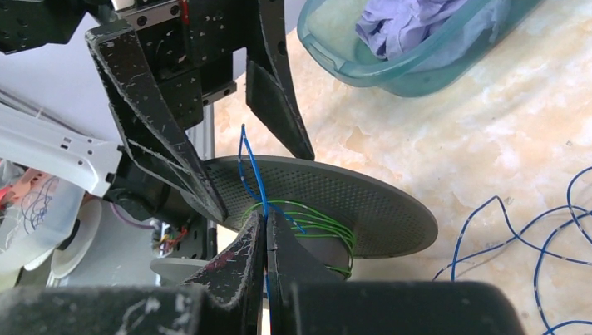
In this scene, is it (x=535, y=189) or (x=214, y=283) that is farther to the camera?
(x=535, y=189)

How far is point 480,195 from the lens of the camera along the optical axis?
31.2 cm

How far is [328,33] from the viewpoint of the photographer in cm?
48.9

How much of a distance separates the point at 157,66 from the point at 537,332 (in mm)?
303

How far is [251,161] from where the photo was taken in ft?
0.676

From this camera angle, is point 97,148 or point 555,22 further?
point 97,148

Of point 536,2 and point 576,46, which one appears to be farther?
point 536,2

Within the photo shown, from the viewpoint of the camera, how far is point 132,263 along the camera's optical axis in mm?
631

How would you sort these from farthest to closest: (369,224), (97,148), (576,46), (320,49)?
1. (97,148)
2. (320,49)
3. (576,46)
4. (369,224)

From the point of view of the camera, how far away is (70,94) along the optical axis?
721 millimetres

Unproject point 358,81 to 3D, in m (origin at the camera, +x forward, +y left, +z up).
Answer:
(0.359, -0.061, 0.085)

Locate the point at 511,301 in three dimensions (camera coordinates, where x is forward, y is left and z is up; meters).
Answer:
(0.263, -0.155, -0.096)

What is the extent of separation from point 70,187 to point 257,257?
2.636 feet

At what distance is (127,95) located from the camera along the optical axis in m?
0.179

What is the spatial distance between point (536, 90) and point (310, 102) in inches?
10.97

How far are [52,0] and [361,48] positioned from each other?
0.371 meters

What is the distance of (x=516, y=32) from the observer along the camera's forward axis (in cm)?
36.4

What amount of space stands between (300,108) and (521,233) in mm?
331

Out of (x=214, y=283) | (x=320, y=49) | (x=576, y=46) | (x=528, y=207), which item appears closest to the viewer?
(x=214, y=283)

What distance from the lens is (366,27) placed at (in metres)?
0.476

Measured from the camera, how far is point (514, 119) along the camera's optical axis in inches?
12.79

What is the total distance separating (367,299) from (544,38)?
1.328 feet

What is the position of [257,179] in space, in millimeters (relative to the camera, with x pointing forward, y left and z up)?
(211, 23, -7)
